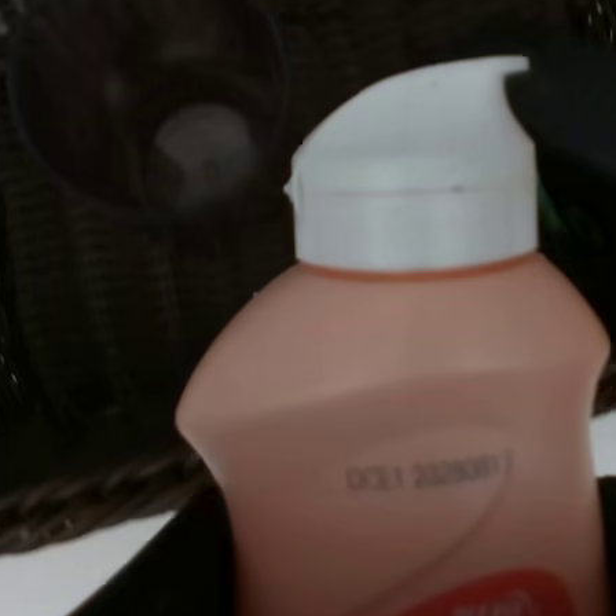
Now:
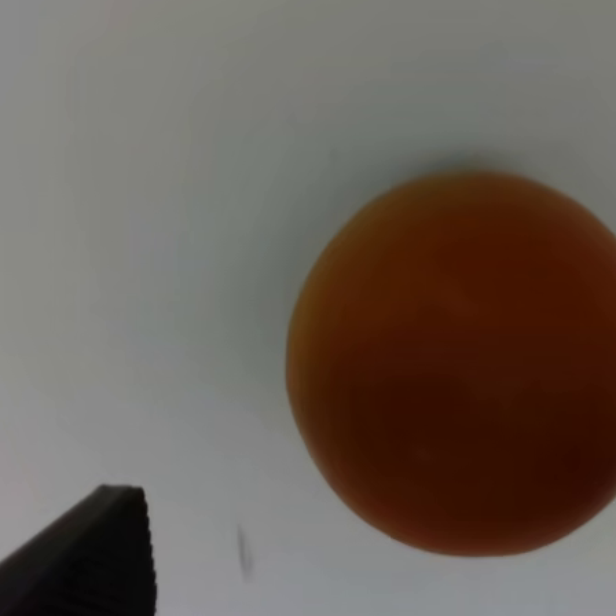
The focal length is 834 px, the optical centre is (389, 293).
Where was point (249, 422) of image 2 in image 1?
out of view
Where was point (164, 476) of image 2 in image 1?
out of view
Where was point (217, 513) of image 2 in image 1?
out of view
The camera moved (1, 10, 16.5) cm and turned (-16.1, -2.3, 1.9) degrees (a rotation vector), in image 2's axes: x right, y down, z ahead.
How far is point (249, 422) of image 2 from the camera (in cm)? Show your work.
Match in image 1: out of view, so can't triangulate
Estimated depth ~ 16.1 cm
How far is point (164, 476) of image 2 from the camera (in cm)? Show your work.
Match in image 1: out of view, so can't triangulate
Estimated depth ~ 16.3 cm
